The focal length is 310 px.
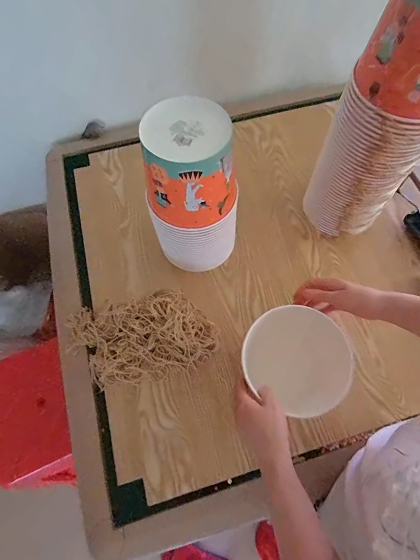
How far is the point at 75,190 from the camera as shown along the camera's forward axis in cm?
78.1

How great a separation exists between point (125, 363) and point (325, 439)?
38.2 cm

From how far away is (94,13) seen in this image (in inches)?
25.87

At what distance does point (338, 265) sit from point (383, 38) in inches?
15.53

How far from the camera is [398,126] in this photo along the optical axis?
17.21 inches

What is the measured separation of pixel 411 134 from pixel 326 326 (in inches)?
12.05

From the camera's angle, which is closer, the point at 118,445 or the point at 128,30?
the point at 118,445

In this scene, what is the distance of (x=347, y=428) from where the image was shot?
1.765 feet

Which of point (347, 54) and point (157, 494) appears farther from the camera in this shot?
point (347, 54)

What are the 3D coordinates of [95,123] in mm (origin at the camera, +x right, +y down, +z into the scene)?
(-298, -407, 832)

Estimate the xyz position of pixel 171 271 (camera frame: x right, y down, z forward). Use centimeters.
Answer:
(-8.1, -1.6, 65.9)

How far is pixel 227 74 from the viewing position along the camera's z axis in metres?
0.694

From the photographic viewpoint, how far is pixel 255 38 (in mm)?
599

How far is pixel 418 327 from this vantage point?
0.437m

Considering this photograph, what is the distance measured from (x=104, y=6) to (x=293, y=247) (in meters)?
0.619

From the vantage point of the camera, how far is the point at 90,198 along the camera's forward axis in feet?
2.526

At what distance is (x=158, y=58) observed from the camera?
2.319ft

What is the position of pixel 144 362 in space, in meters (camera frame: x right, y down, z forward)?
(-0.120, 0.153, 0.566)

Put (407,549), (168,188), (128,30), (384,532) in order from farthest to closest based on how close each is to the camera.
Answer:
(128,30) > (168,188) > (384,532) > (407,549)

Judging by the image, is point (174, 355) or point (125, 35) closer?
point (174, 355)

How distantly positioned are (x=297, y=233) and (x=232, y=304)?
0.222 meters

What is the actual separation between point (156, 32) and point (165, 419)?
30.43 inches

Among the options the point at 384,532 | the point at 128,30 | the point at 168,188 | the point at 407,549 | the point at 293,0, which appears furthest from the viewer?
the point at 128,30
